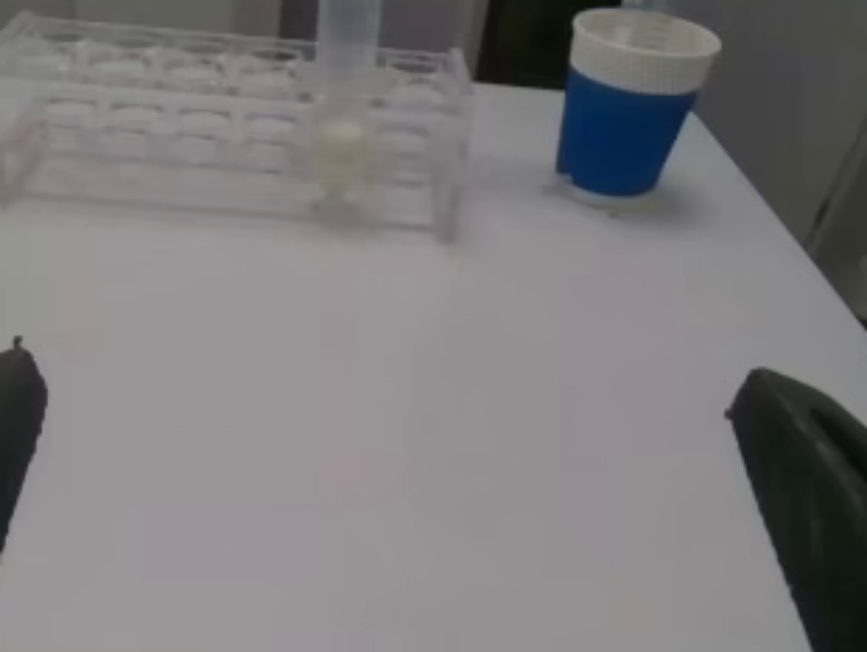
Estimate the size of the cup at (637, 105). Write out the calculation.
Real size ≈ 9.8 cm
Opposite edges: (625, 198), (650, 12)
Apparent size = √((650 − 625)² + (198 − 12)²) = 188 px
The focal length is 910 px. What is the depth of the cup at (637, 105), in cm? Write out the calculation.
Depth = focal length × real size ÷ apparent size = 910 × 9.8 ÷ 188 = 47.4 cm
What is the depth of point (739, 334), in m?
0.427
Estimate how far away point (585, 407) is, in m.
0.374
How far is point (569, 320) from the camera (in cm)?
42.4
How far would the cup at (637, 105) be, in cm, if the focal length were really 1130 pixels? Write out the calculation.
Depth = focal length × real size ÷ apparent size = 1130 × 9.8 ÷ 188 = 58.9 cm
